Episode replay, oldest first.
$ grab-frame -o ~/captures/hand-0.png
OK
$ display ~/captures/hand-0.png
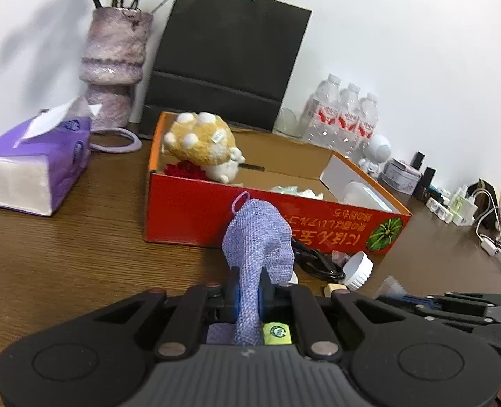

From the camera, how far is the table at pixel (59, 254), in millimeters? 176
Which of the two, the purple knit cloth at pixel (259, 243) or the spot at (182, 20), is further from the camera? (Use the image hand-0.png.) spot at (182, 20)
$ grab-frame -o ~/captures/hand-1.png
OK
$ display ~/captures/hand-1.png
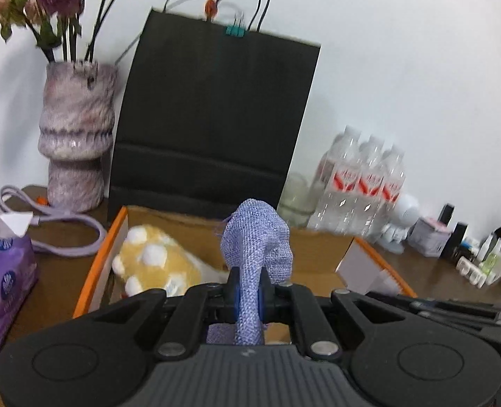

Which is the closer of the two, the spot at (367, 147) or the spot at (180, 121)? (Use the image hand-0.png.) spot at (180, 121)
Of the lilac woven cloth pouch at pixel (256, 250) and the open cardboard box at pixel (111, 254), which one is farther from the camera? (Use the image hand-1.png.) open cardboard box
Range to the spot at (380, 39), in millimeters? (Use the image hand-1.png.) 413
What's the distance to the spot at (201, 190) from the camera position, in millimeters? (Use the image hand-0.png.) 208
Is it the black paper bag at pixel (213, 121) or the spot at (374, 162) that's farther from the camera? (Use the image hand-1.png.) spot at (374, 162)
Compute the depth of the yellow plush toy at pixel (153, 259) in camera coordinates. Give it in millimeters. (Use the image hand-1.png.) 167
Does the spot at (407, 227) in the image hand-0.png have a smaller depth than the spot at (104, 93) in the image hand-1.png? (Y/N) N.
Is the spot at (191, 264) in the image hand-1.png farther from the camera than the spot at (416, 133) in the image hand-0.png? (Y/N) N.
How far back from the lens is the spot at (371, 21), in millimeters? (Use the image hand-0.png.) 502
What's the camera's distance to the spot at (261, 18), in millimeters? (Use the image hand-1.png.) 371
